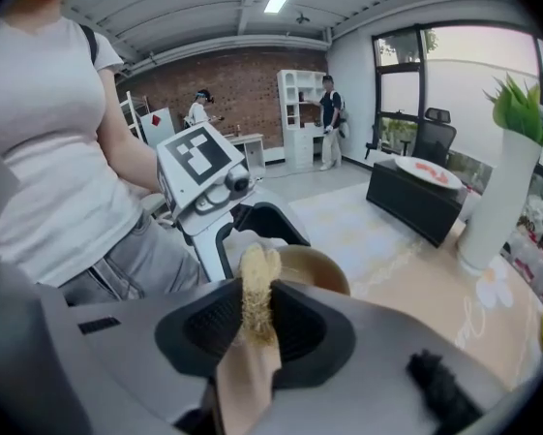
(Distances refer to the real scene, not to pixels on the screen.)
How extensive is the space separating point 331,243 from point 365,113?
3.161 meters

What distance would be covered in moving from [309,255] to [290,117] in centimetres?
305.7

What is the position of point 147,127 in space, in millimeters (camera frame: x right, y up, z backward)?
(-2056, 1490, -1679)

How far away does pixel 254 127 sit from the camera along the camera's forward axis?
2499 mm

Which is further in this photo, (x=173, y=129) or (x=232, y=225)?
(x=173, y=129)

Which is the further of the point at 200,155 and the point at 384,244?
the point at 384,244

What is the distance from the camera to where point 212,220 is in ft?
0.454

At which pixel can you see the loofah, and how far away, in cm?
(258, 284), 10.1 cm

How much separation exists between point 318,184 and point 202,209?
222.5 cm

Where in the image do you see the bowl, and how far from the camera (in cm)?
(320, 269), 18.3 cm

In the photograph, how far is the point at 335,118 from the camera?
2.090m

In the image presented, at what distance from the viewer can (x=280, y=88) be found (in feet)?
7.103

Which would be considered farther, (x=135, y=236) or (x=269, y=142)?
(x=269, y=142)

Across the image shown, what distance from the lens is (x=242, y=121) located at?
7.794 feet

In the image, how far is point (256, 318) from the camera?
0.099 meters

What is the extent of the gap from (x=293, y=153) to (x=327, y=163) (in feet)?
2.225

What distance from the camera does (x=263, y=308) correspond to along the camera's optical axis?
0.100 m

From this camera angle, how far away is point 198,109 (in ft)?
5.580

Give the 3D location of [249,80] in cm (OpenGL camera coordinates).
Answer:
(-36.1, 247.9, -200.1)
